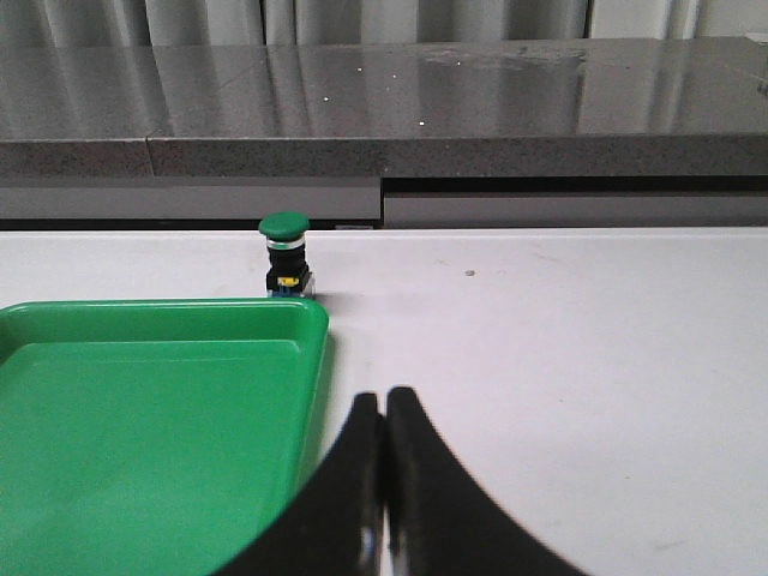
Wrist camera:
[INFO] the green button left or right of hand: Left.
